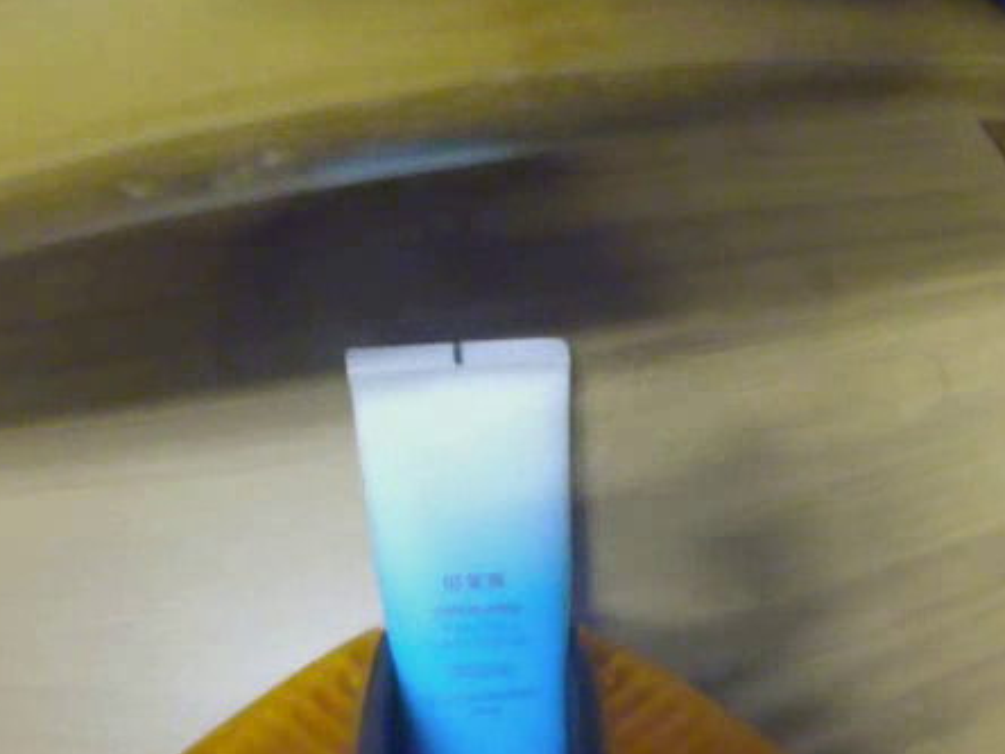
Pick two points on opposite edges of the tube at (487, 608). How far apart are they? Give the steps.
True size ~ 3.4 cm
Endpoints: (386, 614), (569, 604)
Size in the image = sqrt((569 - 386)**2 + (614 - 604)**2) = 183 px
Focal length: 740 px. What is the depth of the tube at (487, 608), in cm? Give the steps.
Distance = focal length * true size / size in the image = 740 * 3.4 / 183 = 13.7 cm
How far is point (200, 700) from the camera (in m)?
0.150
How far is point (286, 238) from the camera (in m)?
0.204
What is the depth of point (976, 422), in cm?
17.1
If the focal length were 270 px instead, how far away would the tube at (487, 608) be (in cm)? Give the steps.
Distance = focal length * true size / size in the image = 270 * 3.4 / 183 = 5.0 cm
